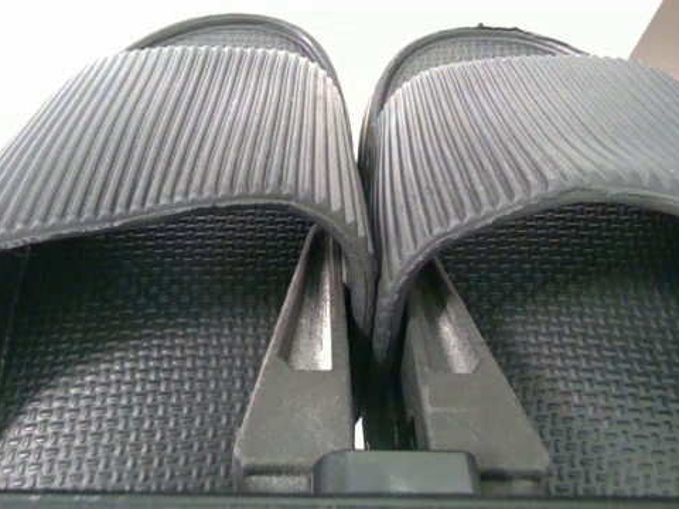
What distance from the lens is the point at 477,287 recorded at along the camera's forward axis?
118 mm

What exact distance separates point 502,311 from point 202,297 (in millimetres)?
75

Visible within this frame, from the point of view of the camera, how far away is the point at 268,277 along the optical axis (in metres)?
0.120

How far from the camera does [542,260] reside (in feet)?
0.402

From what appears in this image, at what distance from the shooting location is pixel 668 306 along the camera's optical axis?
11.9cm

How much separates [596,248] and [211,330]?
102mm

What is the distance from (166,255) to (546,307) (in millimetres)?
100

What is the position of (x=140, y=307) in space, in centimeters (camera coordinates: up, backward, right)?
(-1.3, -11.6, -5.0)

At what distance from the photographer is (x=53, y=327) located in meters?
0.114

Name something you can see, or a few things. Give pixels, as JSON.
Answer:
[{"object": "black rubbery slippers", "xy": [194, 156]}]

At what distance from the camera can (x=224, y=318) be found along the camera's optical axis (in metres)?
0.112

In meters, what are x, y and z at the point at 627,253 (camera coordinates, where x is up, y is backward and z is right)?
(0.000, -0.125, 0.077)

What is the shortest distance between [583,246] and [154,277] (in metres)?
0.114

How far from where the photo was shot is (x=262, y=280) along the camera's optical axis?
0.119m

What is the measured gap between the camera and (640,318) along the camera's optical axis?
11.7 centimetres
